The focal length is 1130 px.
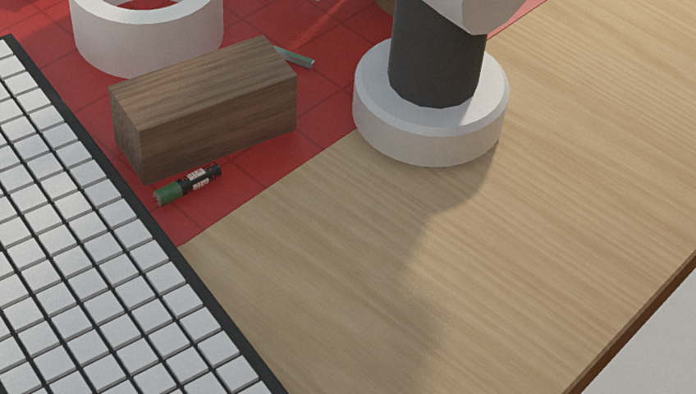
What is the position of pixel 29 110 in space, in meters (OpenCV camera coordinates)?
(-0.201, -0.055, 0.713)

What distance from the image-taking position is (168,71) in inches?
27.57

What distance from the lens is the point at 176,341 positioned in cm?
60.0

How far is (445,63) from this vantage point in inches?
26.86

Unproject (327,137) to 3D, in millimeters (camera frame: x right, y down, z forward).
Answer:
(-14, -39, 736)

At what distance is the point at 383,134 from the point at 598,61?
19.2 cm

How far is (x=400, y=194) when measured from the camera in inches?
27.82

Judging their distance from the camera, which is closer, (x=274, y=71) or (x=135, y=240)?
(x=135, y=240)

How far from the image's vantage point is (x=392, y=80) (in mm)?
716

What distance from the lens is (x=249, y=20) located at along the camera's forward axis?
0.813 m

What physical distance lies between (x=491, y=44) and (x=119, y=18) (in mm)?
264

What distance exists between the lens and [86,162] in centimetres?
68.5

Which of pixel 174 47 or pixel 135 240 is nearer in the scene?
pixel 135 240

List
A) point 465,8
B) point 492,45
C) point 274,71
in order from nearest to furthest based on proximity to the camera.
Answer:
1. point 465,8
2. point 274,71
3. point 492,45

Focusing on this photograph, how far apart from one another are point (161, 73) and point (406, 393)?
0.251 metres

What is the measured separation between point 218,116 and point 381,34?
17.2 centimetres

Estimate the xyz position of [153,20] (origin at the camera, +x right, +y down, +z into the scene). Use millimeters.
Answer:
(-126, -115, 732)

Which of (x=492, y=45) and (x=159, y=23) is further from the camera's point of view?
(x=492, y=45)

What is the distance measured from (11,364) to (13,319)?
0.094 ft

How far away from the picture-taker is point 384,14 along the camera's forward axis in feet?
2.714

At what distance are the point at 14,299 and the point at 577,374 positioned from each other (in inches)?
12.23

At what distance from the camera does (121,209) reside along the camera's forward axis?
2.168 feet

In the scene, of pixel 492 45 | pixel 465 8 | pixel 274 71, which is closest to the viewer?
pixel 465 8
